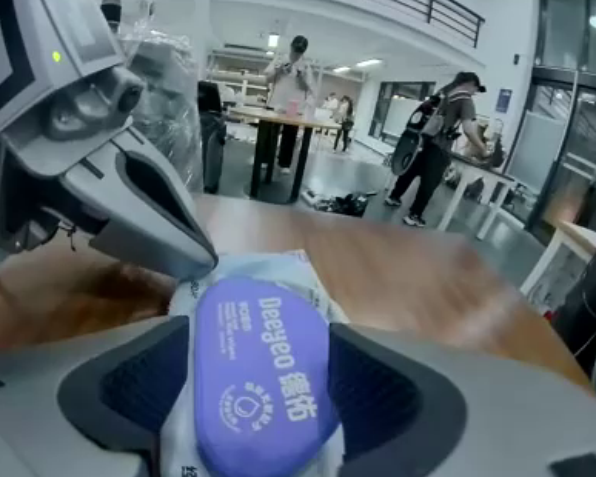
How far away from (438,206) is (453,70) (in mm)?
3274

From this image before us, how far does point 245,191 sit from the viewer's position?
6.830 feet

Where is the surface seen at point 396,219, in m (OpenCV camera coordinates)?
(0.993, -0.179, 2.290)

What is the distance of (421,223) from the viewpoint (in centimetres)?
229.6

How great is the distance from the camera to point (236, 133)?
4.06m

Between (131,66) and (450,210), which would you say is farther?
(450,210)

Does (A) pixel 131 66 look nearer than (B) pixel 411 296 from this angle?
No

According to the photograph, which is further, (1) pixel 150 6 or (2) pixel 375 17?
(2) pixel 375 17

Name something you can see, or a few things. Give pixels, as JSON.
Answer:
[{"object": "lid", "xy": [256, 382]}]

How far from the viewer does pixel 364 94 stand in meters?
5.07

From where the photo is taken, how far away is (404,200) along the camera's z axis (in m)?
2.82

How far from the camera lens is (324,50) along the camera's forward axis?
13.997 ft

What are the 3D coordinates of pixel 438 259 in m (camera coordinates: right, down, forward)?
(0.208, 0.034, 0.329)

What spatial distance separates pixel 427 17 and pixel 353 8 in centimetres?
149.6

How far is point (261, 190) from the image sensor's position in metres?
2.18

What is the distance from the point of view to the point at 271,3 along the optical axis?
239.2 cm

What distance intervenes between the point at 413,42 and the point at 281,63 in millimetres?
2645

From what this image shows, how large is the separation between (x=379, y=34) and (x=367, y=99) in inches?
90.41
